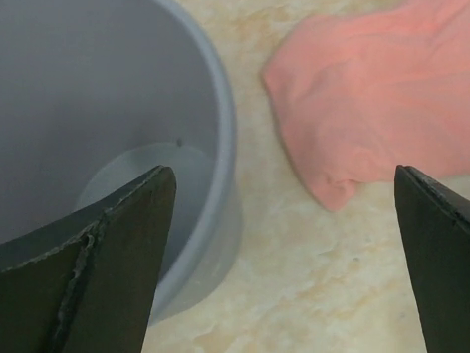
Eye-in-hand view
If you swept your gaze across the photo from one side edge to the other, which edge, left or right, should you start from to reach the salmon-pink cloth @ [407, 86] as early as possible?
Right.

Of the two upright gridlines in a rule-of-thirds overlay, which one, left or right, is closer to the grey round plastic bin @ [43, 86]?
Left.

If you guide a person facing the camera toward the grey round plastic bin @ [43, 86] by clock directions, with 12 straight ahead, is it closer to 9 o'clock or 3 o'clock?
3 o'clock.

